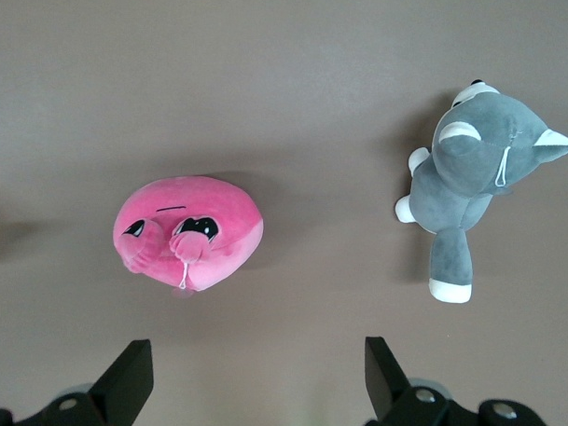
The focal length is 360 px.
**does the spot at (33, 129) sit further than 900 mm away from the lens**
No

**How much is the distance from the spot at (533, 183) to the pink toy located at (188, 231)? Tell me briefly.**
Roughly 503 mm in a straight line.

**the spot at (408, 352) vs the pink toy located at (188, 231), which is further away
Tell me briefly.**
The more distant is the spot at (408, 352).

**Give me the depth of the spot at (325, 129). Tell me briefly.**
It's roughly 513 mm from the lens.

**What depth does the camera see the spot at (529, 324) at? Tell me briefly.**
602 mm, roughly.

**Is the spot at (339, 328) nearer to the camera than the spot at (507, 14), or the other way round? Tell me briefly.**
The spot at (507, 14).

**What is the distance between the camera and the spot at (533, 183)? Tell me briefly.**
536 mm.

